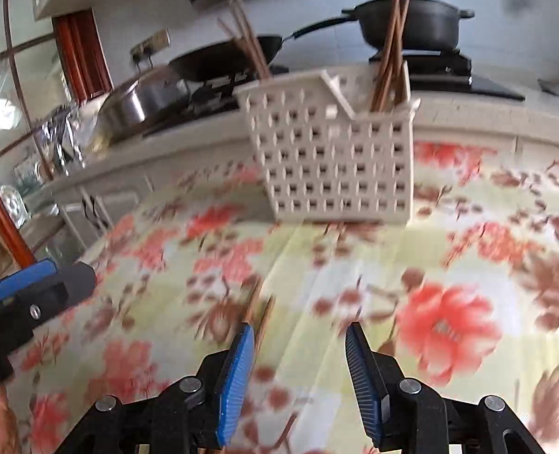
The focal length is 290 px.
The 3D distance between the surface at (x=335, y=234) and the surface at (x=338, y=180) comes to 5.2 centimeters.
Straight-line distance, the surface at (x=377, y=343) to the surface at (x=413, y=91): 37.7 centimeters.
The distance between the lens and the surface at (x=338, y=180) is 25.5 centimeters.
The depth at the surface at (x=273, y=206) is 29.8 centimeters.
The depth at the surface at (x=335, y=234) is 27.2 centimeters.
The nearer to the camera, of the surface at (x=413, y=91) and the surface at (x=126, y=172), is the surface at (x=413, y=91).
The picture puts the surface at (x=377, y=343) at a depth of 16.3 centimeters.
